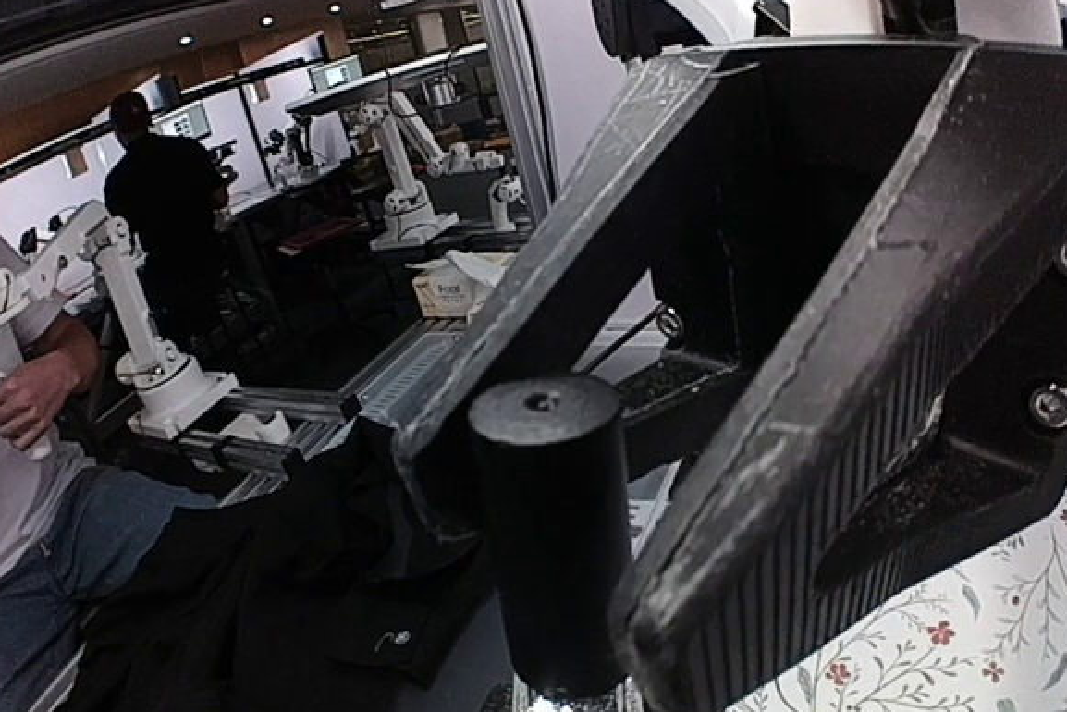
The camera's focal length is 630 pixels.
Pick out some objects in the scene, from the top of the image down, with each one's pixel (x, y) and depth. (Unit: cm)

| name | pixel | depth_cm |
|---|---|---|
| computer monitor | [324, 78] | 373.2 |
| computer monitor | [189, 121] | 278.5 |

